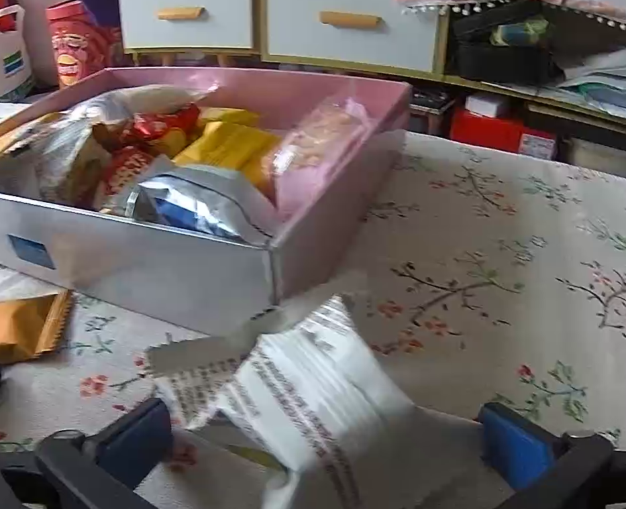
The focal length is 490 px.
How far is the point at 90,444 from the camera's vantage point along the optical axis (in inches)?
3.48

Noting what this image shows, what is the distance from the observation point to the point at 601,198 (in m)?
0.28

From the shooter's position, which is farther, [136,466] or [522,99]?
[522,99]

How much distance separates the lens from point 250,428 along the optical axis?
10.3 centimetres

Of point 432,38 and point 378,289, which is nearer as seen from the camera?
point 378,289

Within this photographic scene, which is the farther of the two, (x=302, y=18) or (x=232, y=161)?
(x=302, y=18)

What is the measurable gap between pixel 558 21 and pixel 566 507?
3.327 ft

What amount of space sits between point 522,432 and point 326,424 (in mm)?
46

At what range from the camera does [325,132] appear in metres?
0.22

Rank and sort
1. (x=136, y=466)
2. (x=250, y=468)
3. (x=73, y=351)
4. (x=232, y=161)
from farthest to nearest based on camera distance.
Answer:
1. (x=232, y=161)
2. (x=73, y=351)
3. (x=250, y=468)
4. (x=136, y=466)

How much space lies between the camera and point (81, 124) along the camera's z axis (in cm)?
20.0

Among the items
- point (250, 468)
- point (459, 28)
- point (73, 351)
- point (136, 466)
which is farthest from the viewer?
point (459, 28)

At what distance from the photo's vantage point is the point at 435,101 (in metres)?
0.98

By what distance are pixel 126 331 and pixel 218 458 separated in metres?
0.07

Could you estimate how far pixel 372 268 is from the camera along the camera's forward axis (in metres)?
0.22

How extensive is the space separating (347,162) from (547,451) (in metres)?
0.14

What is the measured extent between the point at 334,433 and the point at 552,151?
100.8 cm

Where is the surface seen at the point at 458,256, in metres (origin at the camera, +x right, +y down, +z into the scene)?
(0.069, 0.001, 0.230)

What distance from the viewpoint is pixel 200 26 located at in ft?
3.36

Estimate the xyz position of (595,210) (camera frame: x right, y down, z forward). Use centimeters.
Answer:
(17.6, -3.0, 27.1)

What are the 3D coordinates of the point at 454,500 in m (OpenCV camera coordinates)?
(0.041, 0.072, 0.128)

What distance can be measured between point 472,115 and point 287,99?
2.443 feet

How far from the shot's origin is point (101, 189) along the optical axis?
212 mm
